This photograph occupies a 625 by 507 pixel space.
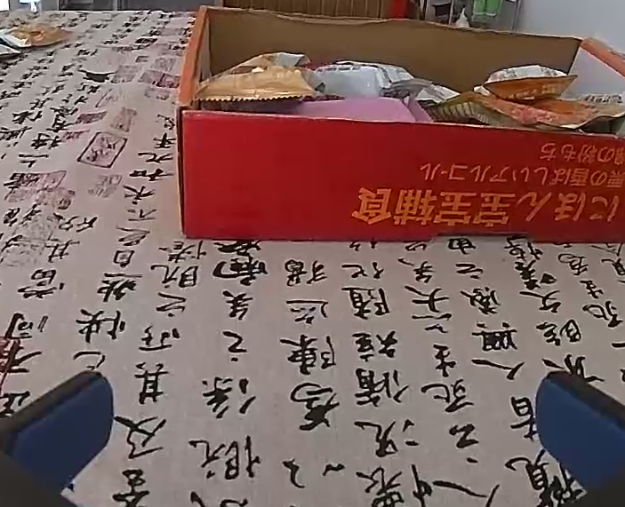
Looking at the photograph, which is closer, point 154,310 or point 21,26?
point 154,310

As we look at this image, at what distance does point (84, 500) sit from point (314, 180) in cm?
18.6

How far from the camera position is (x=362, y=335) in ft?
0.934

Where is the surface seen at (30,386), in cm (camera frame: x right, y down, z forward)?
(-10.9, 5.2, 23.8)

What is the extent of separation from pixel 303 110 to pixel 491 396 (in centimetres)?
18.6

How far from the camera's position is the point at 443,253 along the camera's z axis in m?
0.348

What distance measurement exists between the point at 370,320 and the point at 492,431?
78mm

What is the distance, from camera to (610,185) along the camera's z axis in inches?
13.46

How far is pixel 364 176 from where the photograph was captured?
0.323 metres

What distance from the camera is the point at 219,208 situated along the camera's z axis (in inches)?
12.87

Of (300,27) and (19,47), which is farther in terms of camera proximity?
(19,47)

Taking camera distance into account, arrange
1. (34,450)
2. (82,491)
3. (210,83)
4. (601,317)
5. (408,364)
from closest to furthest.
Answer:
1. (34,450)
2. (82,491)
3. (408,364)
4. (601,317)
5. (210,83)

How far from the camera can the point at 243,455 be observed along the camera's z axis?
0.224 metres

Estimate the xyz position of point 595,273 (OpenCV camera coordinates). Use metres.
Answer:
(0.154, 0.013, 0.341)

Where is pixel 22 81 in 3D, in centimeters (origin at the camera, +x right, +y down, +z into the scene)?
(-25.0, -14.5, 52.0)

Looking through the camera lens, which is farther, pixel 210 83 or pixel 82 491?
pixel 210 83

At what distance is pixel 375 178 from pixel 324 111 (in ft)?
0.189

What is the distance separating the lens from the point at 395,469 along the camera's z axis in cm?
22.3

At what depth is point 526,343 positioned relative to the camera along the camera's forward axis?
0.288 metres

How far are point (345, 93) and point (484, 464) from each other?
251 mm

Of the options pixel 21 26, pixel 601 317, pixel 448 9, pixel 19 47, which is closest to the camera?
pixel 601 317

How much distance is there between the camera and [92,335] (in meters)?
0.267

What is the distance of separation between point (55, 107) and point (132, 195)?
0.516 ft
